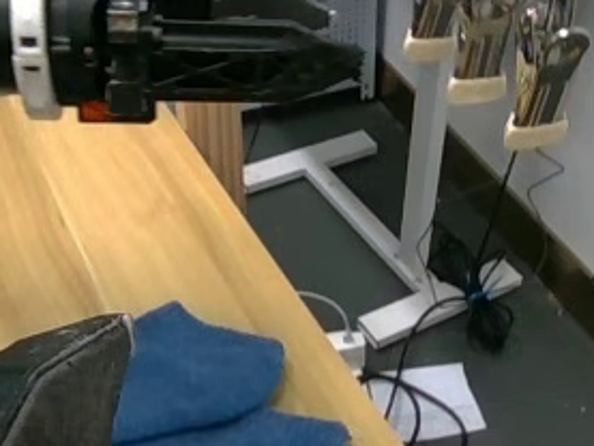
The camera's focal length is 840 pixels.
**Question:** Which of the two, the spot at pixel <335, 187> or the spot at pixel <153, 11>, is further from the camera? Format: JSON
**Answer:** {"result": "spot at pixel <335, 187>"}

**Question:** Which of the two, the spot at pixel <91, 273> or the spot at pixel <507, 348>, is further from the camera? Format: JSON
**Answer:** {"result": "spot at pixel <507, 348>"}

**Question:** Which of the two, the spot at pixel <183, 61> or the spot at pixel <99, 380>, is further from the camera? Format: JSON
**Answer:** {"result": "spot at pixel <183, 61>"}

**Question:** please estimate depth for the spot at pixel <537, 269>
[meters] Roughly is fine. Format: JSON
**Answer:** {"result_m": 1.37}

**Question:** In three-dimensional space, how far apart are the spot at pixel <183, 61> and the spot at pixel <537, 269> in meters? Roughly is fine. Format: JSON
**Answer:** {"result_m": 1.16}

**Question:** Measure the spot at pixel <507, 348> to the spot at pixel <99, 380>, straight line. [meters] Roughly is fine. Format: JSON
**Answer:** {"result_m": 1.22}

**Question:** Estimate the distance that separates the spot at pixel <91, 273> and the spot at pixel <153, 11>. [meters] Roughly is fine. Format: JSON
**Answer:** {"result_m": 0.26}

